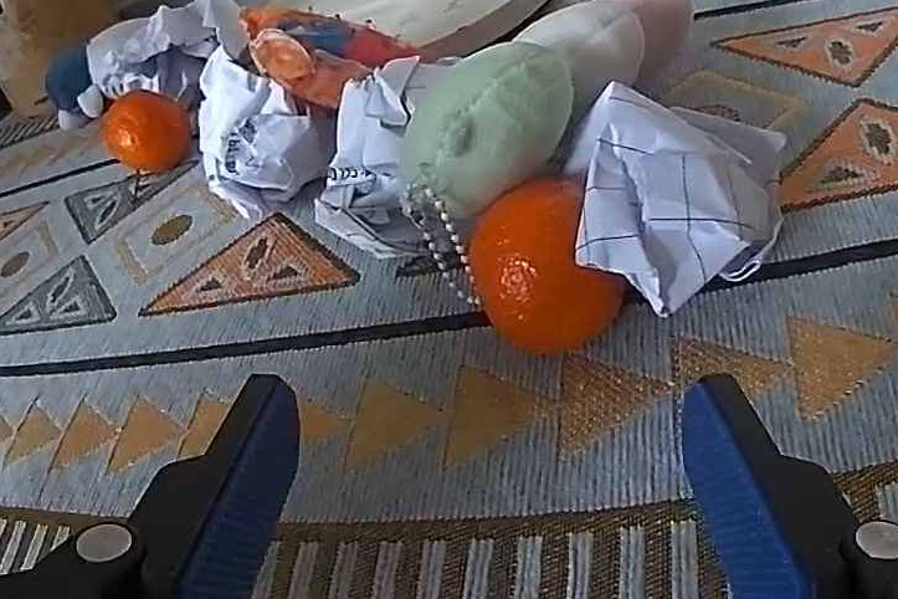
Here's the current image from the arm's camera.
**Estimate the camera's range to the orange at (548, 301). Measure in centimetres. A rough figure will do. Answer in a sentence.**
Measured from the camera, the orange at (548, 301) is 16 cm away.

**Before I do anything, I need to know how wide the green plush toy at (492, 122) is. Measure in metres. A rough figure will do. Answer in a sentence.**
The estimated width of the green plush toy at (492, 122) is 0.03 m.

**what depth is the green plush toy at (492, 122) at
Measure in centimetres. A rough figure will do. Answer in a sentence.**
The green plush toy at (492, 122) appears at a camera distance of 17 cm.

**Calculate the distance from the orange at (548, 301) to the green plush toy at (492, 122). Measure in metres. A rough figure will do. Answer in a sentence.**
The direct distance between the orange at (548, 301) and the green plush toy at (492, 122) works out to 0.04 m.

